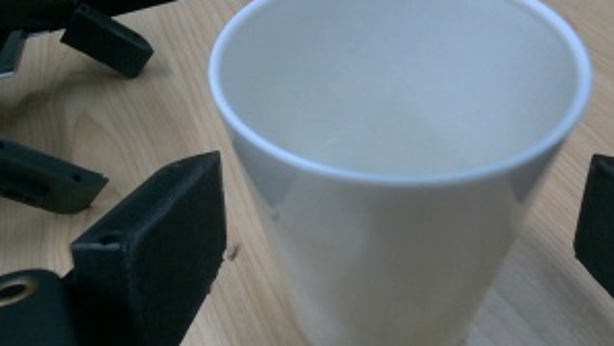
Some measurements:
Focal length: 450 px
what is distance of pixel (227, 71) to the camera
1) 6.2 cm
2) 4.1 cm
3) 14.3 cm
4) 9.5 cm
4
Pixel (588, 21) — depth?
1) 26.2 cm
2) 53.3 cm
1
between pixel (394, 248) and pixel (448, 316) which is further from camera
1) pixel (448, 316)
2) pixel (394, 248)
1
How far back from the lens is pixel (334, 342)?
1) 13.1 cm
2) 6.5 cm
1
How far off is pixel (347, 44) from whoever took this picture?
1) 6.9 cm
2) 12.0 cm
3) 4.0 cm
2
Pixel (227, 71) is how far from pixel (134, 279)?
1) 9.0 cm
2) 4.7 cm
2
